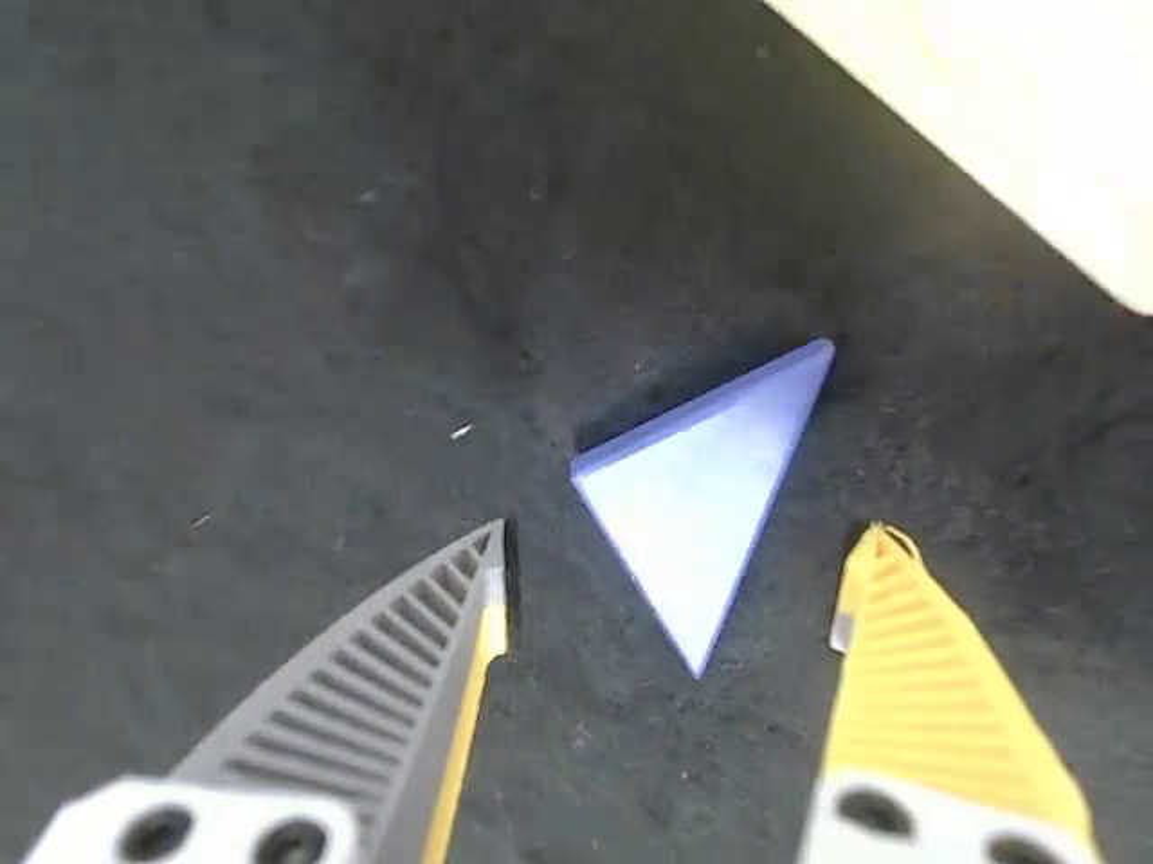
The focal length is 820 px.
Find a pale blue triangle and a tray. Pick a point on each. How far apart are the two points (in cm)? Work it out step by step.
Pale blue triangle: pixel (707, 492), depth: about 14.3 cm
Tray: pixel (1009, 108), depth: about 12.0 cm
Difference in the image plane: about 7.0 cm
Depth difference = 14.3 - 12.0 = 2.3 cm
Distance = sqrt(difference in the image plane^2 + depth difference^2) = sqrt(7.0^2 + 2.3^2) = 7.4 cm
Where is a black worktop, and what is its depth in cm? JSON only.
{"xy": [272, 270], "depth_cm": 14.7}
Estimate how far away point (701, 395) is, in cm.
14.5
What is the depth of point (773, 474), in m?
0.140
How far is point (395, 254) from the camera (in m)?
0.142
